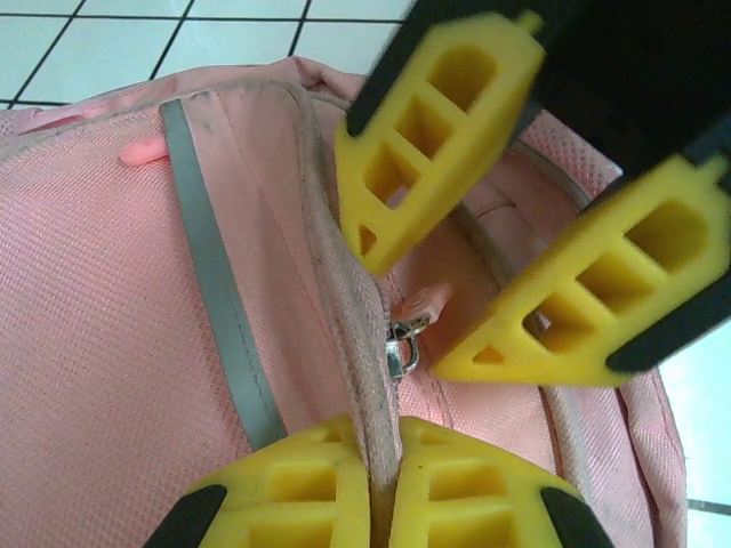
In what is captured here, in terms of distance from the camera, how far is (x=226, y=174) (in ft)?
0.465

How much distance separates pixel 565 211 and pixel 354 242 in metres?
0.074

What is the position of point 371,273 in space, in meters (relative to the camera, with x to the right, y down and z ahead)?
(0.002, -0.001, 0.097)

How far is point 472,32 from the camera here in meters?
0.082

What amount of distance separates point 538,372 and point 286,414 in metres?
0.059

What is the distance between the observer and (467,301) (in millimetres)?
120

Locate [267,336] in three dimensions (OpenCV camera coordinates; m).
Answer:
(-0.025, 0.015, 0.117)

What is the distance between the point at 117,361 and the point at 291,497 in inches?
3.03

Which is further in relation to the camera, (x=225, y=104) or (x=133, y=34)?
(x=133, y=34)

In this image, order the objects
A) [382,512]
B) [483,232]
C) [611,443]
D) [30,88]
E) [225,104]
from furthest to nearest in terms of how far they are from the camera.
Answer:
[30,88] > [225,104] > [483,232] > [611,443] > [382,512]

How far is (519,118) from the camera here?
0.341 ft

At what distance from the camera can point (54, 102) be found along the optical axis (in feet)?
1.081

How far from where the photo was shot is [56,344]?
129 mm

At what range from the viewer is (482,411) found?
0.105m

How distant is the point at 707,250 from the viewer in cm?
7.4

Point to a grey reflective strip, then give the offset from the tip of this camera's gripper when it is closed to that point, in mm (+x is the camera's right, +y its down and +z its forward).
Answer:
[215,309], offset (-41, -25, 27)

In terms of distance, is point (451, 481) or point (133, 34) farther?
point (133, 34)

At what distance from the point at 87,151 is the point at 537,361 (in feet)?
0.529
